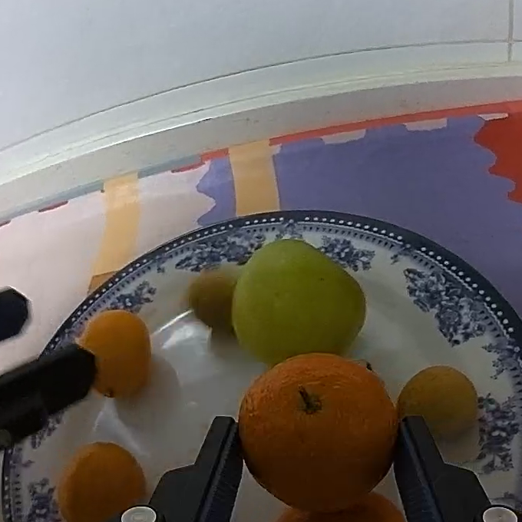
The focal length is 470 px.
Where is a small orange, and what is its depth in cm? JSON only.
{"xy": [317, 422], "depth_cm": 10.1}
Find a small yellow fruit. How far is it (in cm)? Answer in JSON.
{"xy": [441, 394], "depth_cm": 14.9}
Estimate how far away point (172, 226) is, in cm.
26.7
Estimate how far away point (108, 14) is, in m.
0.219
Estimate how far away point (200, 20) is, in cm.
23.2
